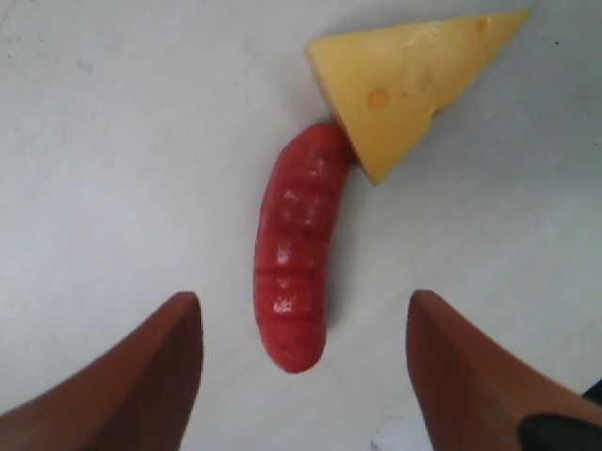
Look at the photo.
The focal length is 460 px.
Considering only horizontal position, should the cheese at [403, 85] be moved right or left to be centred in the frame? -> left
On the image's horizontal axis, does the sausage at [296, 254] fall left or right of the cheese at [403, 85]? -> left
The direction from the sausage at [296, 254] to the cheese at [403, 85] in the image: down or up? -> up
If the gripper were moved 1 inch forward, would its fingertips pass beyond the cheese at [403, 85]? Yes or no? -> no
